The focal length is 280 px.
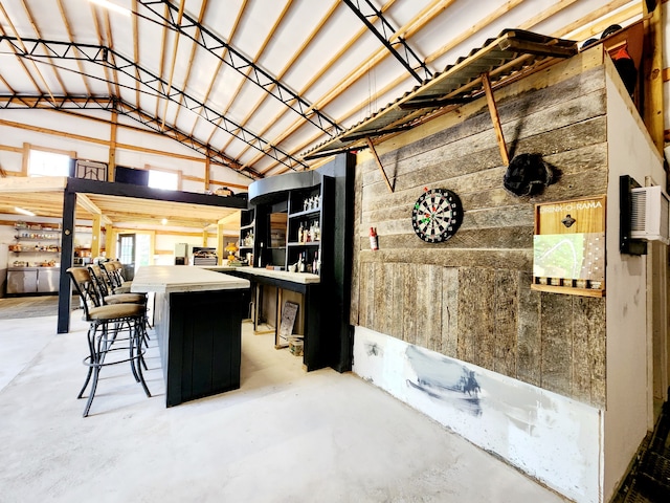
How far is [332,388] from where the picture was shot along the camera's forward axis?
2.80 meters

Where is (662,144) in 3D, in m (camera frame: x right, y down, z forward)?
(3.10, -1.02, 2.70)

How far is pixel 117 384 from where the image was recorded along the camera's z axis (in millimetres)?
2775

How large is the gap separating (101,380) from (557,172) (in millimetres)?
4159

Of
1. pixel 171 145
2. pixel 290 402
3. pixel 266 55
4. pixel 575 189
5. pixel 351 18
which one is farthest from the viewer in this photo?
pixel 171 145

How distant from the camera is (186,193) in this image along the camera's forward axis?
20.0ft

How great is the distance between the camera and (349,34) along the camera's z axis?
184 inches

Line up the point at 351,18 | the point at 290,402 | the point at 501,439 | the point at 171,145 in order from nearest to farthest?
the point at 501,439 → the point at 290,402 → the point at 351,18 → the point at 171,145

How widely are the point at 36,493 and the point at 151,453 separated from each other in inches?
20.2

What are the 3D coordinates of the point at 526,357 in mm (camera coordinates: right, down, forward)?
(1141, 634, 1699)

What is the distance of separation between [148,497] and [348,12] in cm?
582

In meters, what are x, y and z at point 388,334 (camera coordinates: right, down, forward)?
(0.51, 0.78, 2.68)

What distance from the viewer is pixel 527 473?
1.72 meters

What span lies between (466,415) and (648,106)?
3402 millimetres

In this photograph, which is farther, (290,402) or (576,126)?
(290,402)

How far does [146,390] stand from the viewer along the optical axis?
99.9 inches

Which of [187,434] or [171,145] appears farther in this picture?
[171,145]

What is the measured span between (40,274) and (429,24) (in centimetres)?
1128

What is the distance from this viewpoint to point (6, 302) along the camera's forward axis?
7023mm

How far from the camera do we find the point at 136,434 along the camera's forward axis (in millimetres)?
2008

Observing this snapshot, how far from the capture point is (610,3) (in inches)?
121

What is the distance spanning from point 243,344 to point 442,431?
9.57ft

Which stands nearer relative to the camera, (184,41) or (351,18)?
(351,18)
